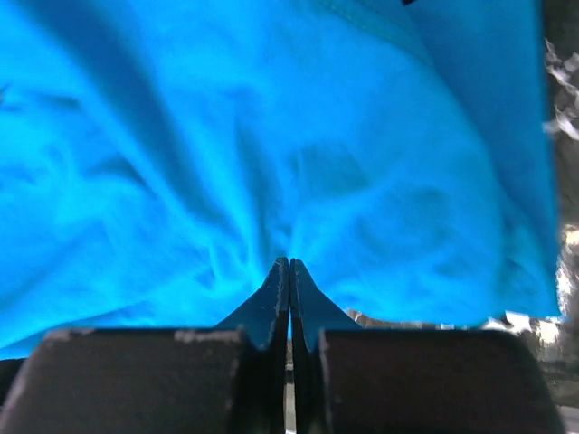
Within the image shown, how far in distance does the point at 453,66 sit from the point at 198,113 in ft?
0.415

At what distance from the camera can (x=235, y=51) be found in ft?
0.542

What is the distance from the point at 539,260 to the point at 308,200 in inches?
4.85

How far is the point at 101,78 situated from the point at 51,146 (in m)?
0.064

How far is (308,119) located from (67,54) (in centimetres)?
12.7

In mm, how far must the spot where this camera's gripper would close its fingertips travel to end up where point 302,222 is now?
65

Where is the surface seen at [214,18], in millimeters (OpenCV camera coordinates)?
(-35, -91, 158)

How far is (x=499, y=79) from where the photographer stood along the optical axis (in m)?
0.146

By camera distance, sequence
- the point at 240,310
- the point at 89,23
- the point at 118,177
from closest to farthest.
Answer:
the point at 240,310, the point at 89,23, the point at 118,177

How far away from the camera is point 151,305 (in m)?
0.265

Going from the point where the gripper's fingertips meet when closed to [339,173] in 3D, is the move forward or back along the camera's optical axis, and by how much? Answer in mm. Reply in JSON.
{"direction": "forward", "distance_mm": 41}

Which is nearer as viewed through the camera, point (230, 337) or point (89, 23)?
point (230, 337)

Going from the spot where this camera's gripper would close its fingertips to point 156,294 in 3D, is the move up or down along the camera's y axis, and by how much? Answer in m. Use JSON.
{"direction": "down", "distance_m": 0.035}

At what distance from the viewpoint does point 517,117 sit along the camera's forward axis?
152 mm

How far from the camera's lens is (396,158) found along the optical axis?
0.569 feet

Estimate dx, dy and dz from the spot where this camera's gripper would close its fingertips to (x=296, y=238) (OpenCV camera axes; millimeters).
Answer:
(4, -9, 69)

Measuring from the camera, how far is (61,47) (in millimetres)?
176

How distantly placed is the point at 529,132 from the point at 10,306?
1.110 ft

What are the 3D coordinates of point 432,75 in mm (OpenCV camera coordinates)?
(60, -63, 151)

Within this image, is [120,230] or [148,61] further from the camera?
[120,230]

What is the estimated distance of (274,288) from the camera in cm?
10.8

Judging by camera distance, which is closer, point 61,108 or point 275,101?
point 275,101

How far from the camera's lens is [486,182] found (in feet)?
0.543

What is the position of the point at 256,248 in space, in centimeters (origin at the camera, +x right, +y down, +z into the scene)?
(-2.3, 1.7, 22.7)

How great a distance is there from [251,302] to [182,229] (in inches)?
6.04

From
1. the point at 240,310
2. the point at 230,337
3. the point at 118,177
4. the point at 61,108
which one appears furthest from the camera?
the point at 118,177

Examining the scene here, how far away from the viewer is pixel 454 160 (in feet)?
0.540
